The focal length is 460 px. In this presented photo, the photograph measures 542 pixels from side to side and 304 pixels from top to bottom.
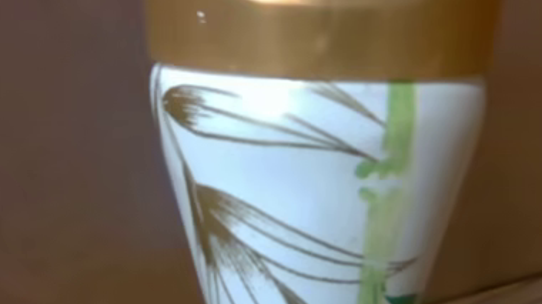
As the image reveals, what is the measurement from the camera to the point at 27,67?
0.173 m

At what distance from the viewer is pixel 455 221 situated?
233 millimetres

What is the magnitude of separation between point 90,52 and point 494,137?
0.542ft

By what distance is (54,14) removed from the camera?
16.0 centimetres

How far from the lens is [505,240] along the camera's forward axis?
0.792ft

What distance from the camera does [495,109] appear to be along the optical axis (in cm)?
18.5

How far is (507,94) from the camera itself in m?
0.180

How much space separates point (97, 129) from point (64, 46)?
0.037 meters

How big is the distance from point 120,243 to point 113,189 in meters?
0.041

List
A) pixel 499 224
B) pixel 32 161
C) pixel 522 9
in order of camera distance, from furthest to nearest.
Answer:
1. pixel 499 224
2. pixel 32 161
3. pixel 522 9

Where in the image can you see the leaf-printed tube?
(314, 234)

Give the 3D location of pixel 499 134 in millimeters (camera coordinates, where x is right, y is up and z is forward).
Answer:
(100, 8, 195)

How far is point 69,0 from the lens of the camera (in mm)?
157

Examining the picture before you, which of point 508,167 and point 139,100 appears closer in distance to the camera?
point 139,100

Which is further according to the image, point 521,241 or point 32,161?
point 521,241

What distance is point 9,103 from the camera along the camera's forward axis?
184 mm

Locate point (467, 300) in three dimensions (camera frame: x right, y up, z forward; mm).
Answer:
(120, -91, 269)

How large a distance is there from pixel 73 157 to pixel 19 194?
37 millimetres
